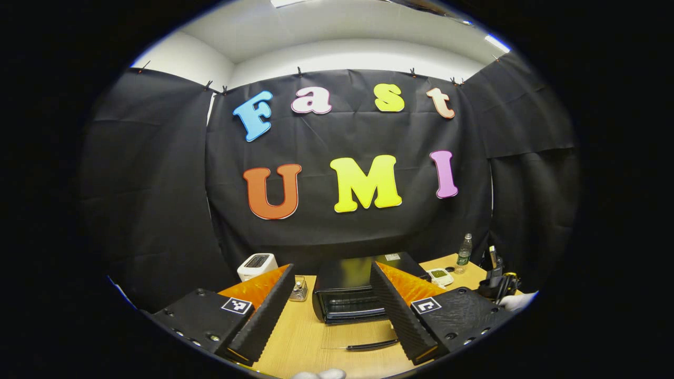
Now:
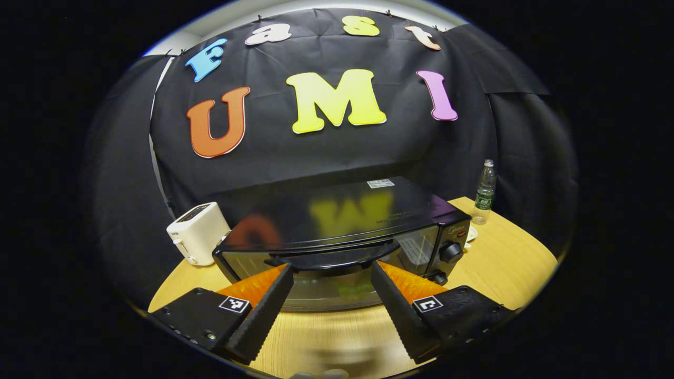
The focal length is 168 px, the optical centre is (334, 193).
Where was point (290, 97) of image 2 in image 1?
[333, 179]
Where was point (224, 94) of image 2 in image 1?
[279, 166]
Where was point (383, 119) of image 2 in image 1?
[399, 202]
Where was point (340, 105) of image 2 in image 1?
[369, 190]
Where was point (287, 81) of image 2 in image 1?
[331, 164]
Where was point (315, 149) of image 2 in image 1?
[348, 223]
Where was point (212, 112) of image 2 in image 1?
[269, 181]
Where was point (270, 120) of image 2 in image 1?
[317, 198]
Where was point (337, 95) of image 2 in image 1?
[367, 181]
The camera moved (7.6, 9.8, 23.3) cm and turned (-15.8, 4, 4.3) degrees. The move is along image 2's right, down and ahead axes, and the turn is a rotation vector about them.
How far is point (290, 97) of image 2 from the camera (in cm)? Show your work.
In image 1: (333, 179)
Lens distortion: too large to triangulate
Estimated depth ≈ 44.2 cm
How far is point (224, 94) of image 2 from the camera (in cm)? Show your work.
In image 1: (279, 166)
Lens distortion: too large to triangulate
Estimated depth ≈ 40.5 cm
